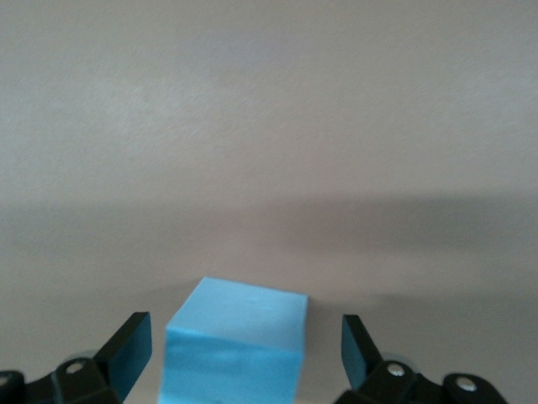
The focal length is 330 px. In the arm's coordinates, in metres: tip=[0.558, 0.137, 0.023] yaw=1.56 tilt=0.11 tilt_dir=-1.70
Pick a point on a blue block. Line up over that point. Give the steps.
Blue block: at (235, 345)
Spot straight below the gripper: (249, 321)
Offset right in the picture ≈ -0.001 m
Offset up in the picture ≈ 0.003 m
Picture right, in the arm's axes = (cos(yaw), sin(yaw)) = (cos(1.56), sin(1.56)) = (0.011, 1.000)
Picture up, in the arm's axes = (-sin(yaw), cos(yaw)) = (-1.000, 0.011)
Move = offset right × picture right + offset up × picture up = -0.001 × (0.011, 1.000) + 0.003 × (-1.000, 0.011) = (-0.003, -0.001) m
Goal = tip + move = (0.558, 0.137) + (-0.003, -0.001) = (0.555, 0.136) m
Distance to move = √((-0.003)² + (-0.001)²) = 0.003 m
Lined up to begin with (within 0.02 m)? 0.003 < 0.02, so yes
